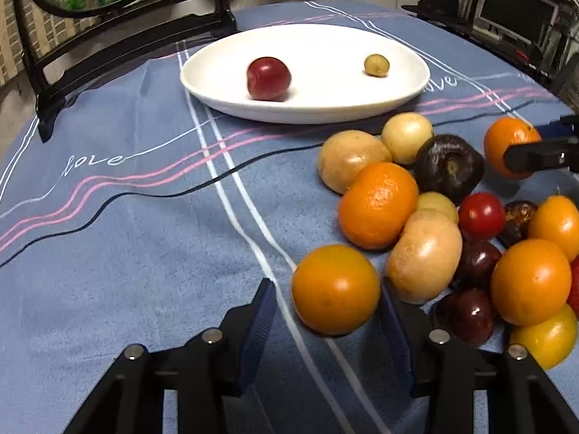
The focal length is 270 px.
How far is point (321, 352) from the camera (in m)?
0.108
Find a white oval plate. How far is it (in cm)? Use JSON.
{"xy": [316, 106], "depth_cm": 17.0}
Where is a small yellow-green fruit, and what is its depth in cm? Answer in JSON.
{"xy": [376, 65], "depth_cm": 25.7}
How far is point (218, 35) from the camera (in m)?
0.376
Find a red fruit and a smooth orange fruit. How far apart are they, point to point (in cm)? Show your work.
Red fruit: at (267, 78), depth ≈ 19.9 cm
Smooth orange fruit: at (335, 289), depth ≈ 10.0 cm
Gap across the image ≈ 14.7 cm
Depth gap = 19.9 − 10.0 = 9.9 cm
Total distance = √(gap across the image² + depth gap²) = √(14.7² + 9.9²) = 17.7 cm
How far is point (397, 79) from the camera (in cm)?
26.6
